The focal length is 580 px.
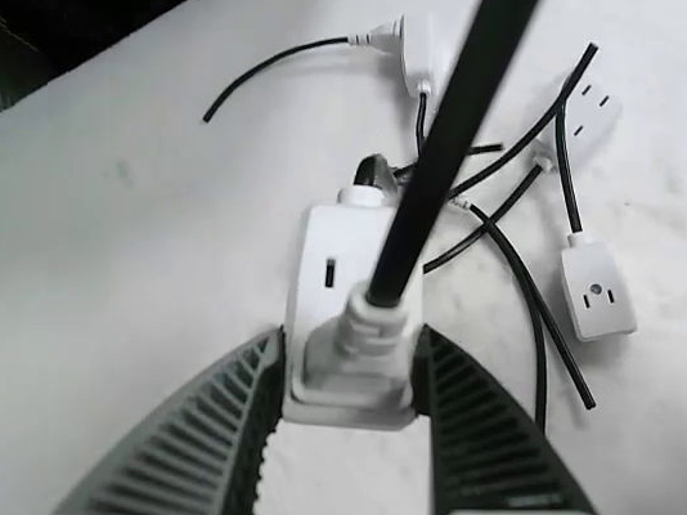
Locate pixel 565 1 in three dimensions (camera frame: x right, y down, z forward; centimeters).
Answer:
(14.3, -16.5, 37.4)

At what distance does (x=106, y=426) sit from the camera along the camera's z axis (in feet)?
1.260

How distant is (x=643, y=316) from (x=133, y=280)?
0.324 m

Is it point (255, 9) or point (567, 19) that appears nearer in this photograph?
point (567, 19)

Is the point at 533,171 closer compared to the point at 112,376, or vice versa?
the point at 533,171

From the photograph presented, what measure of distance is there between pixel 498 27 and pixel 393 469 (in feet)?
0.970

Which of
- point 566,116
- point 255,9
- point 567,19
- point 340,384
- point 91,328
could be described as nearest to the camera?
point 340,384

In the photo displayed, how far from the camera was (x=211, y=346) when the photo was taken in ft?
1.244

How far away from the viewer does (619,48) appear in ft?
1.170

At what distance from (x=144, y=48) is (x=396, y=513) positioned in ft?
1.282

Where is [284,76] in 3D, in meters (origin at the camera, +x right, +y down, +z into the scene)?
(-0.043, -0.133, 0.422)

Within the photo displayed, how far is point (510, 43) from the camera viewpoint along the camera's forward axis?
0.069 meters

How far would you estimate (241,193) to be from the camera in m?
0.406

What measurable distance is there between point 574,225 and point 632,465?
125mm

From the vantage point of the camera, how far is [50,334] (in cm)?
41.8

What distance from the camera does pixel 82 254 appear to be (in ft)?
1.412

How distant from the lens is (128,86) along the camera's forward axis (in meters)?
0.462

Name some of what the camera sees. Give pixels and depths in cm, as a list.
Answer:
- white socket block (327, 268): 12.3 cm
- two-prong plug (360, 323): 10.0 cm
